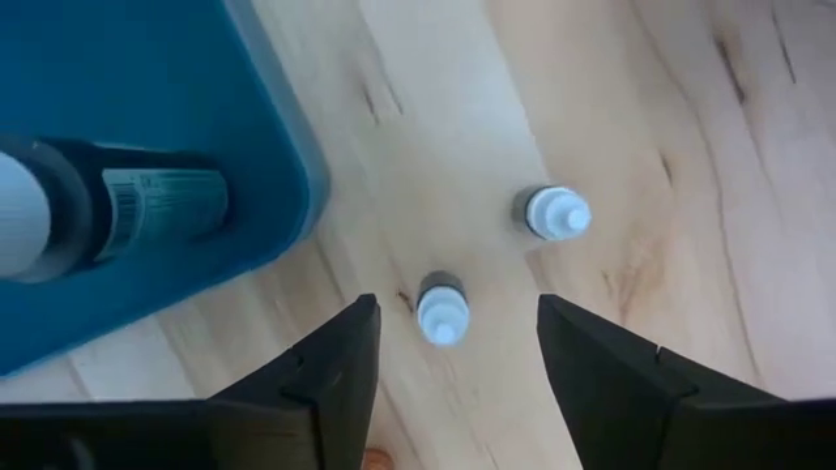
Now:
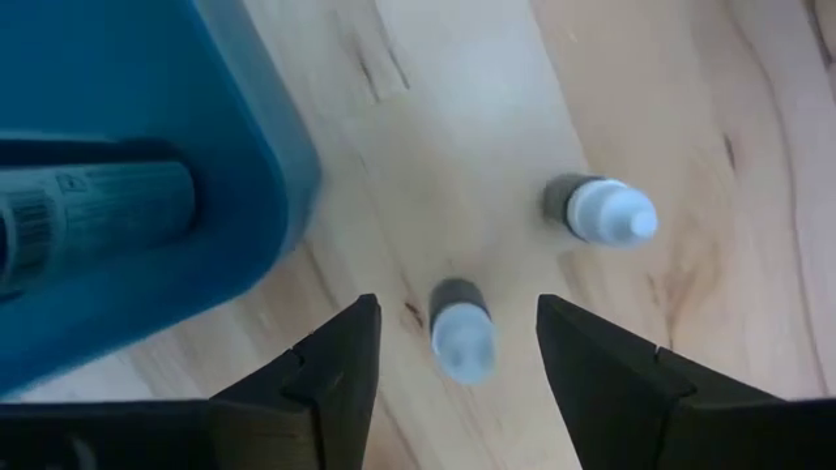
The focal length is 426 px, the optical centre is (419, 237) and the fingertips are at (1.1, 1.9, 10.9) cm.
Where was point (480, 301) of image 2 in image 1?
[459, 287]
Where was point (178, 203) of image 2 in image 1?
[216, 202]
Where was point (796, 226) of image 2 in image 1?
[724, 230]
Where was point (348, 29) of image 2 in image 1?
[354, 65]
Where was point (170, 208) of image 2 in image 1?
[211, 206]
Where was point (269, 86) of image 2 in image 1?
[291, 110]
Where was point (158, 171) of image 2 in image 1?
[204, 176]
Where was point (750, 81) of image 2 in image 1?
[680, 113]
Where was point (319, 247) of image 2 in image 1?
[326, 241]
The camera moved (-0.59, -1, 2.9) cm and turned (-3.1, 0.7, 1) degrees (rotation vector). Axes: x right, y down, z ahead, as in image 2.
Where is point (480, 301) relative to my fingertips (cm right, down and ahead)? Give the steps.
Match in image 1: (459, 287)
Lens distortion: small
Without the rotation = (459, 287) rotated by (3.1, -0.7, -1) degrees = (454, 263)
Shift in y = 263 - 301 = -38 px
Pixels from centre = 263 - 237 = 26 px
Depth = (focal length * move down - pixels from centre * move ahead) / shift = (426 * (-1) - 26 * 2.9) / (-38) = (-426 - 75.4) / (-38) = -501.4 / (-38) = 13.2 cm
Right of the camera = (x - centre x) * depth / focal length = (480 - 419) * 13.2 / 426 = 1.9 cm
Down from the camera = (y - centre y) * depth / focal length = (301 - 237) * 13.2 / 426 = 2.0 cm
Offset = (right, down, depth) - fingertips = (1.9, 2.0, 13.2) - (1.1, 1.9, 10.9) = (0.8, 0.1, 2.3) cm
Would the fingertips close on that exact spot? no
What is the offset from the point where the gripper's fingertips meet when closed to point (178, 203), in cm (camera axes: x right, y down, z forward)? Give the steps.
Match in image 1: (216, 202)
Lens distortion: small
Without the rotation = (216, 202) rotated by (3.1, -0.7, -1) degrees = (208, 182)
Shift in x = 208 - 178 = 30 px
Pixels from centre = 208 - 419 = -211 px
Depth = (focal length * move right - pixels from centre * move ahead) / shift = (426 * (-0.59) - (-211) * 2.9) / 30 = (-251.34 - (-611.9)) / 30 = 360.56 / 30 = 12.0 cm
Right of the camera = (x - centre x) * depth / focal length = (178 - 419) * 12.0 / 426 = -6.8 cm
Down from the camera = (y - centre y) * depth / focal length = (203 - 237) * 12.0 / 426 = -1.0 cm
Offset = (right, down, depth) - fingertips = (-6.8, -1.0, 12.0) - (1.1, 1.9, 10.9) = (-7.9, -2.9, 1.1) cm
Would the fingertips close on that exact spot? no
